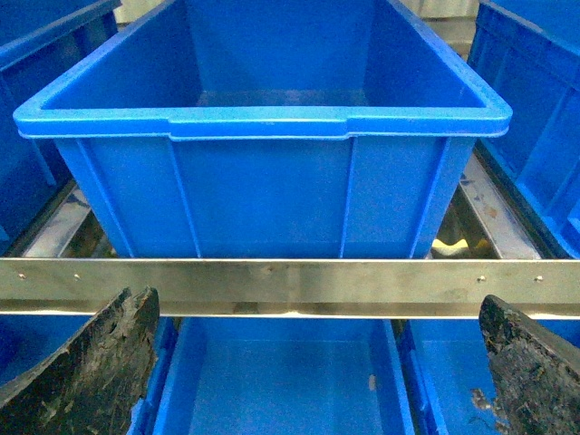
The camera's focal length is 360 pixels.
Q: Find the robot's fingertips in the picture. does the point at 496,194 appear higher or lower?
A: higher
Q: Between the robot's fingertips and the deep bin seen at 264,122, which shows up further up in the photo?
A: the deep bin seen at 264,122
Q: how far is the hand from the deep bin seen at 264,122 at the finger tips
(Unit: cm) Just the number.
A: 16.6
